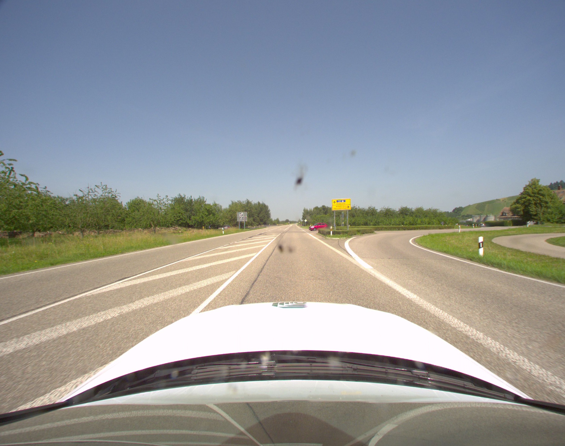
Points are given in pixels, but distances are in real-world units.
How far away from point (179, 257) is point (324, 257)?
21.7 feet

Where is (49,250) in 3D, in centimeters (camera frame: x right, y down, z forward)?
(-1222, 146, 1089)

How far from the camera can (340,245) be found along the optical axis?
14191 millimetres

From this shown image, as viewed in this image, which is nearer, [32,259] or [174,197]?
[32,259]

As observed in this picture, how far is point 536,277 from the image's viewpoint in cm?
561

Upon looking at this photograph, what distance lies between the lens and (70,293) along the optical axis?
4.91m

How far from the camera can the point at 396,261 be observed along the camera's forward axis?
819cm

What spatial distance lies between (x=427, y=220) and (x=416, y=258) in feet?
197

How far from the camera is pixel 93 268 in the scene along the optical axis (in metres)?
7.73

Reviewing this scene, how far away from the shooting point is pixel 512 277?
18.3ft

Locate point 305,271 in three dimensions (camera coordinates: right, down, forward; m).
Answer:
(0.62, 1.55, 6.70)

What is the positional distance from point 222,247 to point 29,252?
9.12 meters

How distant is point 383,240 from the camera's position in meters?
17.3

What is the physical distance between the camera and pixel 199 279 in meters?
5.91

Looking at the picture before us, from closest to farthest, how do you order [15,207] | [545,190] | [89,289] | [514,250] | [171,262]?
[89,289], [171,262], [514,250], [15,207], [545,190]

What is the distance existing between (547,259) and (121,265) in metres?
18.2

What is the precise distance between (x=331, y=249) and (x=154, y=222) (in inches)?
1196

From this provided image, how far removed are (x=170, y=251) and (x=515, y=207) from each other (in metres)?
88.7

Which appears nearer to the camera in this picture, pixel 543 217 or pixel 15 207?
pixel 15 207

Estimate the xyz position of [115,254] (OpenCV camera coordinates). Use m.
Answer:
(-9.09, 1.70, 11.26)

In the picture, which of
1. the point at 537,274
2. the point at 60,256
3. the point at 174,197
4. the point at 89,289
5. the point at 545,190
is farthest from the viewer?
the point at 545,190

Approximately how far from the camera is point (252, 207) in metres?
73.8

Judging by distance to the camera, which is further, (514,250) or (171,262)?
(514,250)
